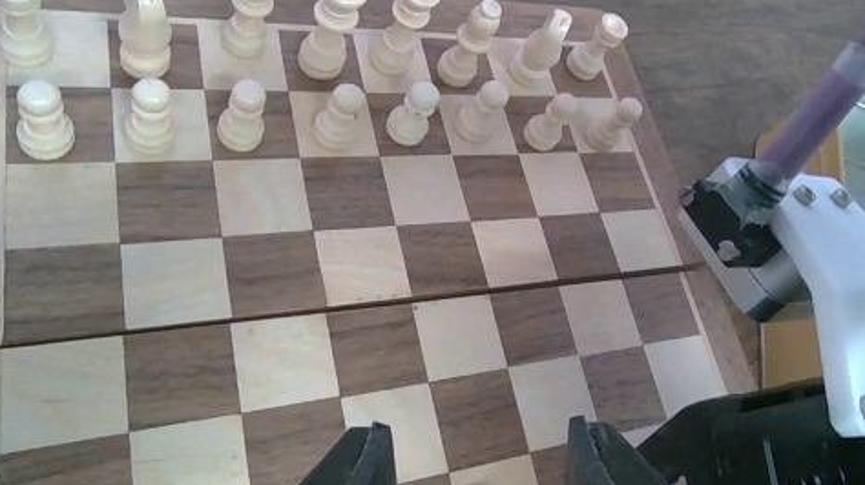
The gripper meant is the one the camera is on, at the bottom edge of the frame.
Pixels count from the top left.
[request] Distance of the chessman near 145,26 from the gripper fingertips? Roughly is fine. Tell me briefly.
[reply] Distance from the fingertips to the chessman near 145,26: 0.20 m.
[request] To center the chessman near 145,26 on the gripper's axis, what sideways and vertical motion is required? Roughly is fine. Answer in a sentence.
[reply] You'd move 0.11 m left and 0.03 m up.
